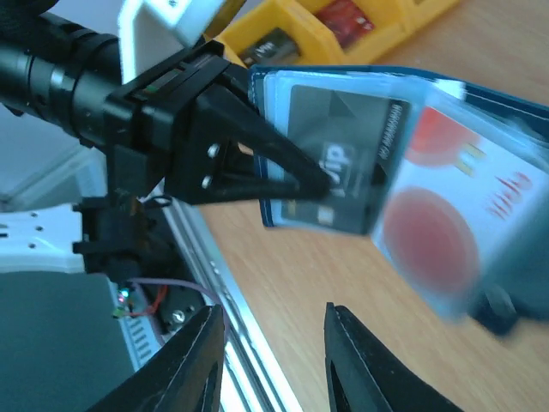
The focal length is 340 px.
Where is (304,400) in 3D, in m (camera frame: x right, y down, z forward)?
(0.036, 0.219, 0.372)

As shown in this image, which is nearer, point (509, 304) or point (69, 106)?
point (509, 304)

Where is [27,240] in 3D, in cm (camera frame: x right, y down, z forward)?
(-23.8, 3.6, 32.5)

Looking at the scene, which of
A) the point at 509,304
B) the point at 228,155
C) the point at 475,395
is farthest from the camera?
the point at 475,395

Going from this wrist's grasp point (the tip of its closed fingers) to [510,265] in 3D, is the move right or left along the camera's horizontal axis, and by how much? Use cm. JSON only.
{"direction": "right", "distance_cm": 8.9}

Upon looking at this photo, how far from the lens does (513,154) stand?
0.375 feet

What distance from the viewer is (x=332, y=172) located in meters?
0.175

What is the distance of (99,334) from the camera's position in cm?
46.8

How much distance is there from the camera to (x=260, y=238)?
0.460 metres

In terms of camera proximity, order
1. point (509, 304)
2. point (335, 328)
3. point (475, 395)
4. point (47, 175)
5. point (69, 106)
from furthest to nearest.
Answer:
point (47, 175) > point (475, 395) > point (69, 106) > point (509, 304) > point (335, 328)

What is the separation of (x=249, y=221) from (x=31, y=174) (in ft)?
1.484

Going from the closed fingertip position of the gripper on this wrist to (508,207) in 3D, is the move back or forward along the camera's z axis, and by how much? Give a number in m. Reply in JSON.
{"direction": "forward", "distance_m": 0.024}

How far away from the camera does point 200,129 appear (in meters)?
0.155

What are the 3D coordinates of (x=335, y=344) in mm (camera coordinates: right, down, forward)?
(16, 34, 82)

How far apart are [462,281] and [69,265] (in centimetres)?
35.1

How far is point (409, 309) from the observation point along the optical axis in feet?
1.233

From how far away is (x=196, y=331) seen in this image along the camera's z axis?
0.074 m

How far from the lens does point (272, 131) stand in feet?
0.538

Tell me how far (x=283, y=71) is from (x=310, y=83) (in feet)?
0.043

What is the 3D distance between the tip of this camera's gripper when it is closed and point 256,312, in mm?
345

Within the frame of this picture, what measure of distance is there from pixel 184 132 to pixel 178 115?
14mm

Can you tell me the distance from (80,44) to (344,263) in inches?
13.61

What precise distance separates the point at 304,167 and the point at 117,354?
42.2 cm

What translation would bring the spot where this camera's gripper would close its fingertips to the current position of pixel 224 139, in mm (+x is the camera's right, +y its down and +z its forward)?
(-23, -64, 65)

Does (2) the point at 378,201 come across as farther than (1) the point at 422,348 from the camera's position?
No

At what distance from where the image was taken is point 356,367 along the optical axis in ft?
0.210
